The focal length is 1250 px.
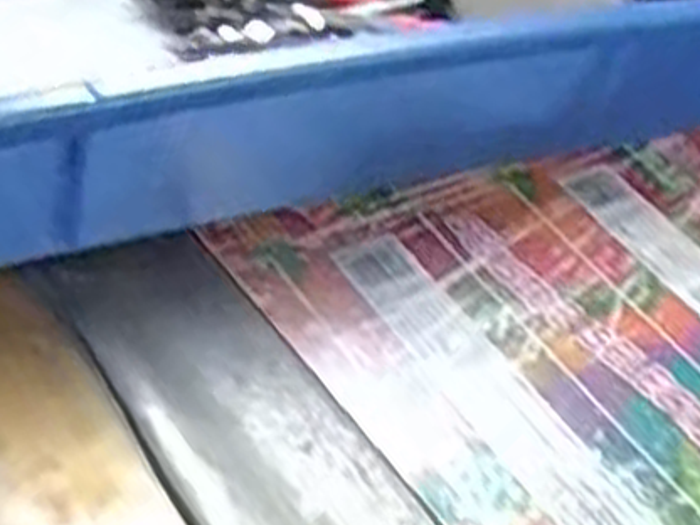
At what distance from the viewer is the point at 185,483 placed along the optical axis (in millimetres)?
370

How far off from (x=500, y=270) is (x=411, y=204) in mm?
44

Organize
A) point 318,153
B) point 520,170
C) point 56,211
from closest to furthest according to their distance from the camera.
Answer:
point 56,211 < point 318,153 < point 520,170

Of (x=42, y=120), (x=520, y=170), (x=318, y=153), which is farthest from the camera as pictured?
(x=520, y=170)

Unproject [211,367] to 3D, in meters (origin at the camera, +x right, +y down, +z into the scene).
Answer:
(-0.044, 0.033, 0.405)

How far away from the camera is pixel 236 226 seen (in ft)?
1.48

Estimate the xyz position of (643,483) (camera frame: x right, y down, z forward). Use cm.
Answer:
(9.2, 6.9, 40.3)

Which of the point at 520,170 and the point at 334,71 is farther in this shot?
the point at 520,170

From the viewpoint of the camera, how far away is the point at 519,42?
45.4cm

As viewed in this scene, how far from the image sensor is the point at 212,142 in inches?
16.15

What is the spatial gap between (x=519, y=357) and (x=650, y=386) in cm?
4.6

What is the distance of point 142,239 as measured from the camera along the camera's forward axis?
0.43 m

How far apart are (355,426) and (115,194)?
108 millimetres

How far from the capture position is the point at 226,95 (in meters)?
0.39

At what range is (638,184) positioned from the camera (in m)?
0.52

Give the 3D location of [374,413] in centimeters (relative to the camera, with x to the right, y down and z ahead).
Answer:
(0.8, 4.8, 40.4)

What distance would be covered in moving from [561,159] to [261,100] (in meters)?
0.17

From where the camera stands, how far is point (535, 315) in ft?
1.48

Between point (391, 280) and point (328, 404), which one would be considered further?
point (391, 280)

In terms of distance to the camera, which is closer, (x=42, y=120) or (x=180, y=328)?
(x=42, y=120)

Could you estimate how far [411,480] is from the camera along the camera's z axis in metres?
0.39

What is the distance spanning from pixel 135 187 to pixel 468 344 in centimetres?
12.5

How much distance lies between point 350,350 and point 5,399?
4.45 inches
